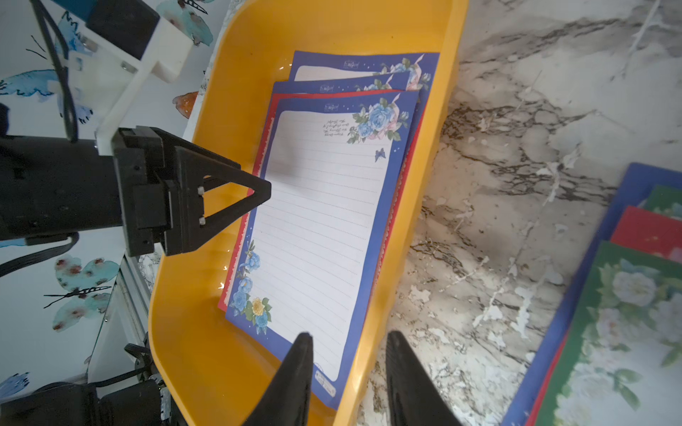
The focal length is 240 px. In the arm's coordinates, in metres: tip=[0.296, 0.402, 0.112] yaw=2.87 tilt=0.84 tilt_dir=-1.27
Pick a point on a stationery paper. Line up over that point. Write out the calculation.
Stationery paper: at (302, 272)
Spot straight below the gripper: (376, 330)
Error right in the image ~ -0.104 m
Error up in the image ~ 0.024 m
Image right, in the arm's axes = (cos(yaw), sin(yaw)) = (cos(2.87), sin(2.87)) = (-0.963, 0.268)
Image up, in the arm's axes = (-sin(yaw), cos(yaw)) = (-0.268, -0.963)
Move = error right * image right + error up * image up = -0.104 * (-0.963, 0.268) + 0.024 * (-0.268, -0.963) = (0.094, -0.051) m
New position = tip + move = (0.296, 0.402) + (0.094, -0.051) = (0.390, 0.351) m
Distance to move = sqrt(0.094**2 + (-0.051)**2) = 0.107 m
Lined up before moving (within 0.02 m)? 0.107 >= 0.02, so no
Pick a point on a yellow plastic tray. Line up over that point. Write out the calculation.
Yellow plastic tray: at (216, 369)
Spot straight below the gripper: (376, 330)
Error right in the image ~ -0.191 m
Error up in the image ~ -0.065 m
Image right, in the arm's axes = (cos(yaw), sin(yaw)) = (cos(2.87), sin(2.87)) = (-0.963, 0.268)
Image up, in the arm's axes = (-sin(yaw), cos(yaw)) = (-0.268, -0.963)
Move = error right * image right + error up * image up = -0.191 * (-0.963, 0.268) + (-0.065) * (-0.268, -0.963) = (0.201, 0.011) m
New position = tip + move = (0.296, 0.402) + (0.201, 0.011) = (0.497, 0.413) m
Distance to move = sqrt(0.201**2 + 0.011**2) = 0.201 m
Lined up before moving (within 0.02 m)? 0.201 >= 0.02, so no
